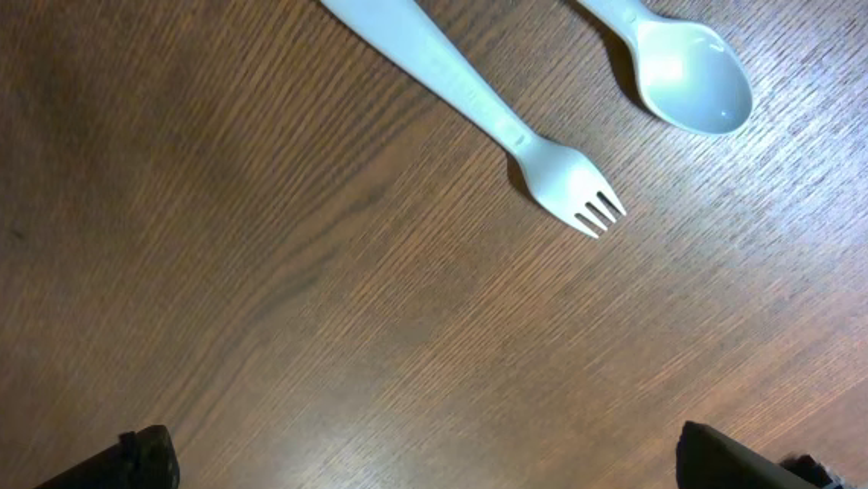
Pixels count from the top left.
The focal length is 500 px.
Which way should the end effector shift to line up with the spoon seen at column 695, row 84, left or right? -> Right, that's it.
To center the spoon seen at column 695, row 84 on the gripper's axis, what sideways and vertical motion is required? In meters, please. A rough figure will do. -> Go 0.11 m right and 0.06 m up.
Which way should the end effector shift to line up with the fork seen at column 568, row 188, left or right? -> Right, that's it.
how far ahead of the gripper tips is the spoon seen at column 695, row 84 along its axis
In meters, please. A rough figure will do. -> Looks like 0.13 m.
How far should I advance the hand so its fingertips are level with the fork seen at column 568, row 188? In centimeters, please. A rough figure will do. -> Approximately 13 cm.
